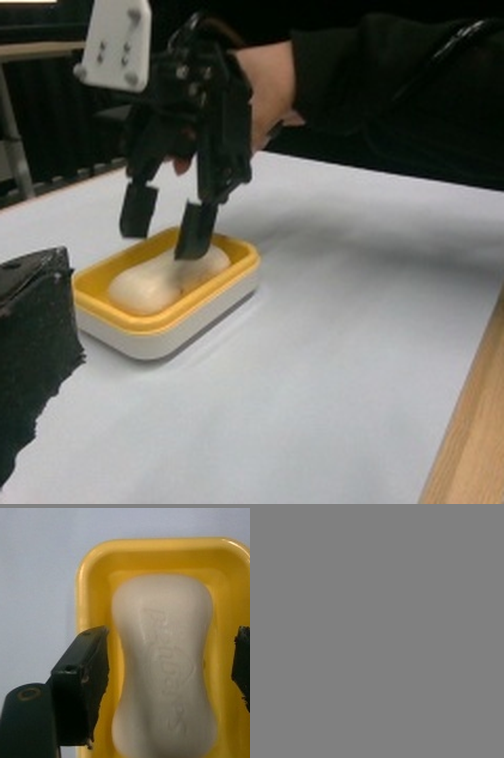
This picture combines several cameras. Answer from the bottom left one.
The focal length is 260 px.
Input: Please report the distance between the lens and the yellow soap dish at <168, 548>.
Output: Close to 12.8 centimeters.
Input: What's the depth of the spot at <41, 688> in this frame?
Output: Somewhere near 7.2 centimeters.
Input: Give the depth of the spot at <99, 741> relative to the camera.
Output: Its depth is about 13.0 centimeters.
Input: Tell me the distance from the viewpoint to the spot at <55, 685>.
Output: The depth is 7.2 centimeters.
Input: Looking at this photo, what's the depth of the spot at <72, 621>?
Output: Depth: 16.4 centimeters.
Input: Checking: how far is the spot at <247, 598> from my camera right now?
Output: About 12.7 centimeters.
Input: Please determine how far apart the yellow soap dish at <168, 548> and the spot at <55, 685> are.
Output: Roughly 8.9 centimeters in a straight line.
Input: How far into the scene is the spot at <140, 673>, counting from the camera?
Output: The camera is 11.8 centimeters from the spot at <140, 673>.
